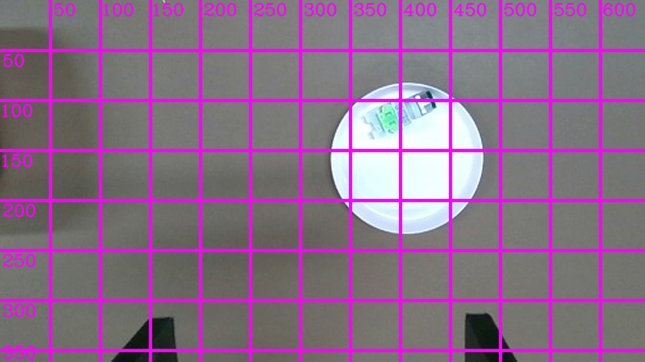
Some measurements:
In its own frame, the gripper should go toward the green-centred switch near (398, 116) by 7 cm right and 5 cm up.
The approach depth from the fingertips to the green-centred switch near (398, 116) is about 42 cm.
